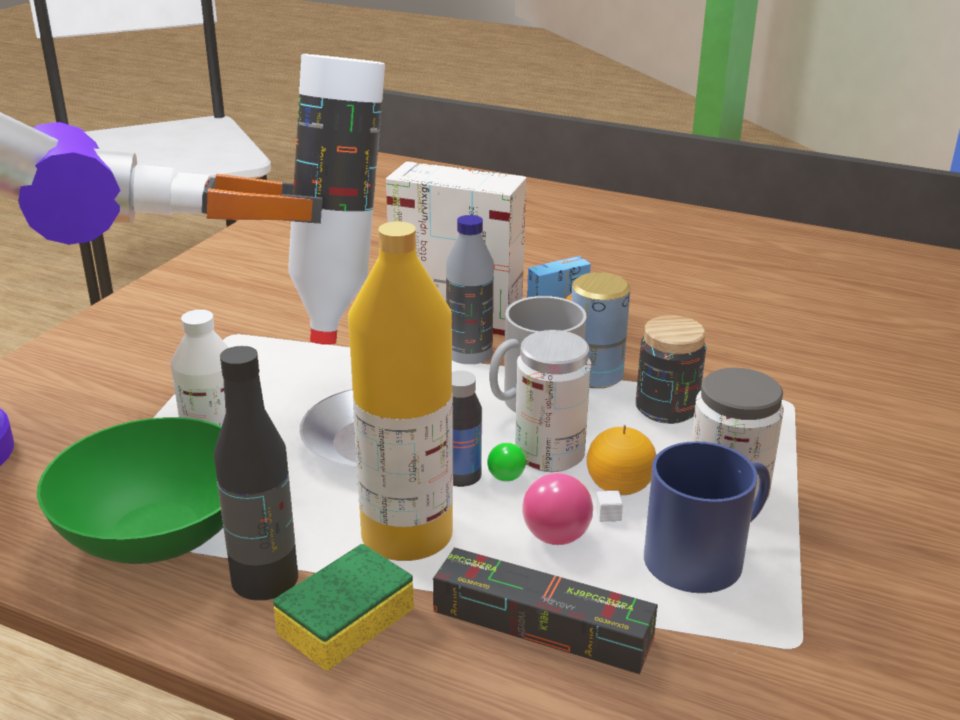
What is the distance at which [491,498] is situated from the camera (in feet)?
3.590

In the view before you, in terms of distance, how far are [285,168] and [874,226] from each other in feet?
8.356

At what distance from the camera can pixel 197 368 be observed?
3.549 feet

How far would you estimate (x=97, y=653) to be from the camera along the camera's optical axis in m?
0.927

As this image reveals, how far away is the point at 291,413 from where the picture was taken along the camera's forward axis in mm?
1228

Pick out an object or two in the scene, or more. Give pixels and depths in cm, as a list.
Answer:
- cube [609,506]: 105.3 cm

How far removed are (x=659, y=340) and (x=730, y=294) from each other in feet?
1.214

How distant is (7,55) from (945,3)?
4048 mm

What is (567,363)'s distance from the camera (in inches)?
42.04

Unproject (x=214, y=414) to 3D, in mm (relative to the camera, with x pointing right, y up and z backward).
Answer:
(-268, -55, -1107)

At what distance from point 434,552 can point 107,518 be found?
317 mm

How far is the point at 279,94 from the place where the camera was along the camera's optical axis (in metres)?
4.607

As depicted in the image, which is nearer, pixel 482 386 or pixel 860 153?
pixel 482 386

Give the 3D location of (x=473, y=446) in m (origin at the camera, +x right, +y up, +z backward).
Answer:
(-0.006, -0.086, -1.091)

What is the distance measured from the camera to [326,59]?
1124mm

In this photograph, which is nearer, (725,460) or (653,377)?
(725,460)

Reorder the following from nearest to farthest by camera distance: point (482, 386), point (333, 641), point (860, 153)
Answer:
point (333, 641), point (482, 386), point (860, 153)

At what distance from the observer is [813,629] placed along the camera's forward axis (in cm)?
93.8
